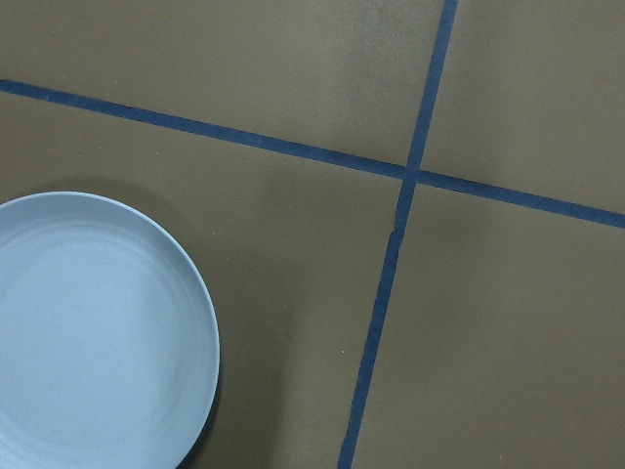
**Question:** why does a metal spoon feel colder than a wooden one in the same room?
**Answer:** metal conducts heat away from your hand faster than wood does.

**Question:** In this picture, how far from the camera is point (520,169) (centimetres)? Write numbers in words.
**Answer:** thirty-four centimetres

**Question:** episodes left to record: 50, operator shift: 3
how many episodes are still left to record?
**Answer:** 50 episodes

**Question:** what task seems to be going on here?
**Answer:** not clear, nothing's being handled

**Question:** At what distance from the camera does point (404,123) appear (centimetres)? Write numbers in words.
**Answer:** thirty-four centimetres

**Question:** Estimate depth: the blue plate at (93,333). (in centimetres) Write numbers in words.
**Answer:** thirty-four centimetres

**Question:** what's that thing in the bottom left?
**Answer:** a pale, round plate or dish

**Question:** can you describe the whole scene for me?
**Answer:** a plain, pale bluish round plate or shallow dish sits at the left, partly cut off by the edge of the picture. it's on a brownish surface crossed by two dark blue lines that meet in the upper right part of the view. nothing else is around and no gripper is visible.

